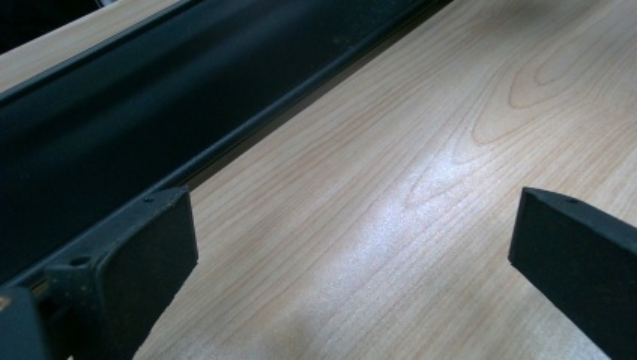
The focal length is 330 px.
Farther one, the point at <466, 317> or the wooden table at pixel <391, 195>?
The wooden table at pixel <391, 195>.

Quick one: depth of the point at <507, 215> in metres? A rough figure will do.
0.17 m.

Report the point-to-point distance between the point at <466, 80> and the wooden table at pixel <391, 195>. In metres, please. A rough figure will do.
0.11 m.

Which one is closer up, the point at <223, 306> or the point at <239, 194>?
The point at <223, 306>.

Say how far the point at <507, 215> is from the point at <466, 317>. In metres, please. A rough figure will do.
0.06 m.

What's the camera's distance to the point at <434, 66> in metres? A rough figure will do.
0.25 m.

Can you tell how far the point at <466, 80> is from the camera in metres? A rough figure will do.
0.23 m.

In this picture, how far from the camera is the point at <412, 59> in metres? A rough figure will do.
0.25 m.

